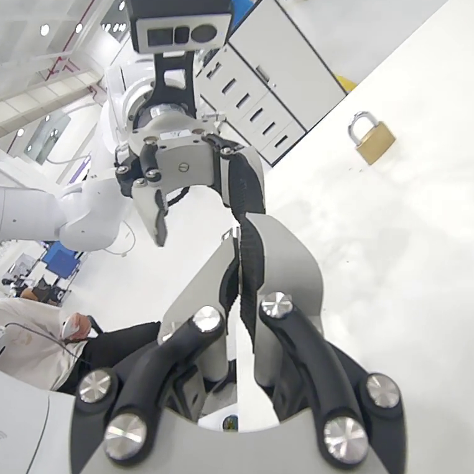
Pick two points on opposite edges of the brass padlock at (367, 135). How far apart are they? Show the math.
Real span ≈ 4.1 cm
Endpoints: (356, 147), (381, 122)
Span in pixels = sqrt((381 - 356)^2 + (147 - 122)^2) = 35 px
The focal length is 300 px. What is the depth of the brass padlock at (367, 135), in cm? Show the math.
Depth = focal length * real span / span in pixels = 300 * 4.1 / 35 = 35.1 cm
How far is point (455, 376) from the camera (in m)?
0.19
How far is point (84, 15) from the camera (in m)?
5.07
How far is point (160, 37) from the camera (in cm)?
18.8
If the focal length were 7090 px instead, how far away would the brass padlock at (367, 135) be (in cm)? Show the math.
Depth = focal length * real span / span in pixels = 7090 * 4.1 / 35 = 830.5 cm
